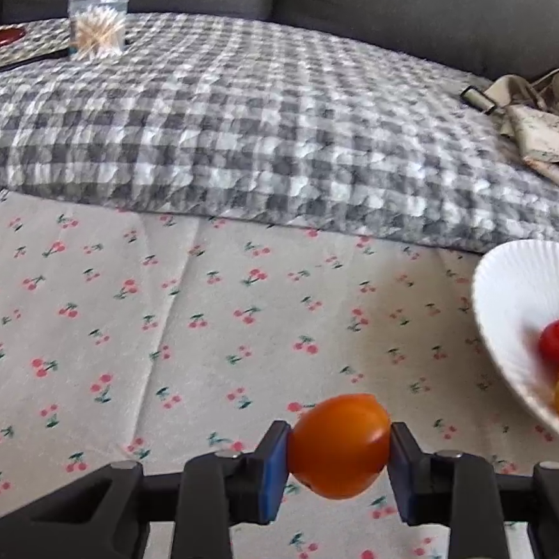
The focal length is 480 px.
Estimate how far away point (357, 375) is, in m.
0.28
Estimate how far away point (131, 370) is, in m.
0.25
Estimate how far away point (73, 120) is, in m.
0.33
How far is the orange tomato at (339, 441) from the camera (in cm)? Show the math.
Real span ≈ 3.2 cm
Edge pixels: (339, 395), (339, 499)
Apparent span = 499 - 395 = 104 px
Distance = focal length × real span / apparent span = 480 × 3.2 / 104 = 14.8 cm
